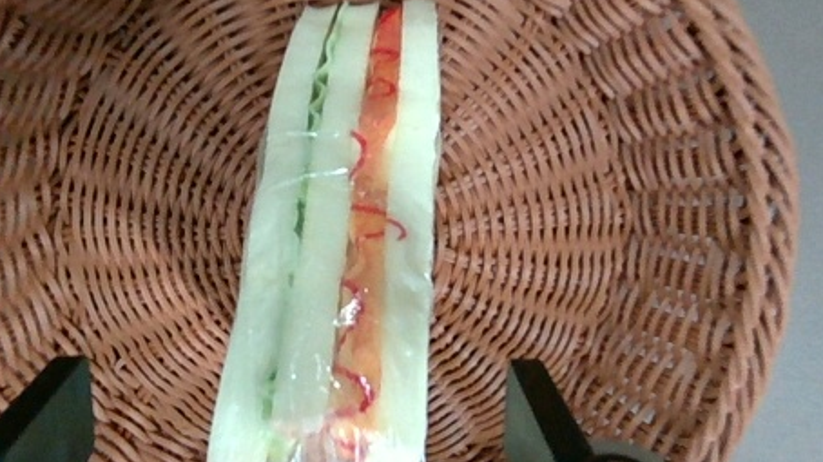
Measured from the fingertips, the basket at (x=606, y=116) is 156 mm away.
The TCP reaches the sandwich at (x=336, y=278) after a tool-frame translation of 7 mm right, 16 mm up and 15 mm forward.
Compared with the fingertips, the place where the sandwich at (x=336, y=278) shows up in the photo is higher.
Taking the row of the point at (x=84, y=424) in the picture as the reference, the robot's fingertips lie above it.
